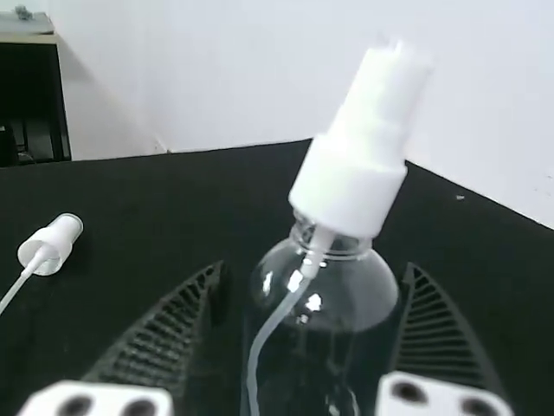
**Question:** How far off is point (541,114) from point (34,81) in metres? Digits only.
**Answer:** 1.615

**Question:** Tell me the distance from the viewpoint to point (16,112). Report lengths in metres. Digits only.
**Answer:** 1.501

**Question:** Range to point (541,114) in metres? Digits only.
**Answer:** 0.365

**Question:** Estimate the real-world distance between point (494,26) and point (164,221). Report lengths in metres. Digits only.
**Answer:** 0.359

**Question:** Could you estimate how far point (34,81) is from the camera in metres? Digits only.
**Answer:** 1.459

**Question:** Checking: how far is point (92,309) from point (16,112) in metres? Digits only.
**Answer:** 1.632

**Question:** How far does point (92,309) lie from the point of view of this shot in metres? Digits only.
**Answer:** 0.189

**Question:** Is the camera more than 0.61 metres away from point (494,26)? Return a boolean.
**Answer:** False

